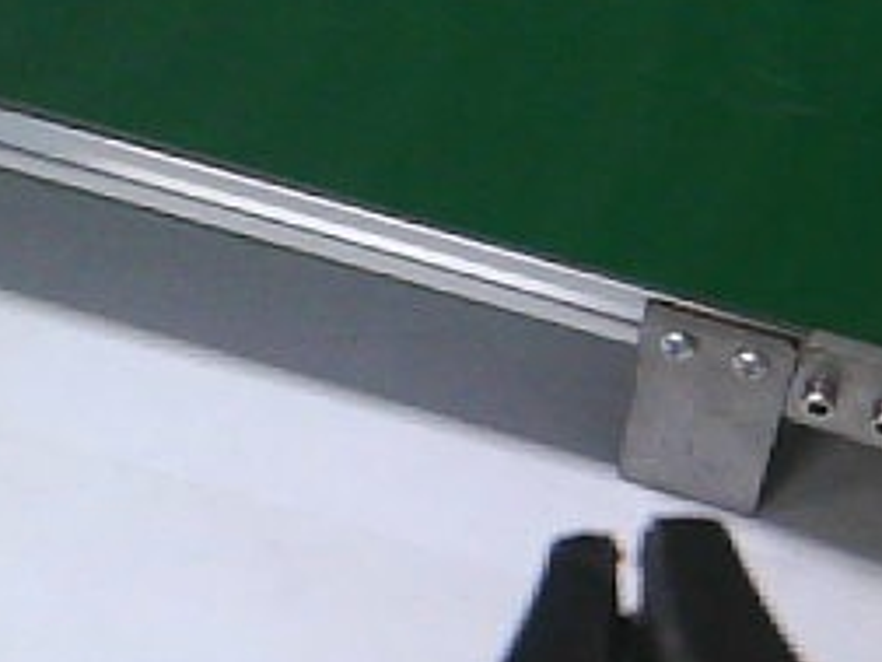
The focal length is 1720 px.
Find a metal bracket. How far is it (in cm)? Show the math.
Pixel: (712, 373)
Edges: (634, 388), (779, 428)
Size in pixels = sqrt((779 - 634)^2 + (428 - 388)^2) = 150 px
Physical size ≈ 3.3 cm
Distance from the camera = focal length * physical size / size in pixels = 1720 * 3.3 / 150 = 37.8 cm
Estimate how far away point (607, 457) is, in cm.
41.0
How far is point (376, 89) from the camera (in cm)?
38.3
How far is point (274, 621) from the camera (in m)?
0.377
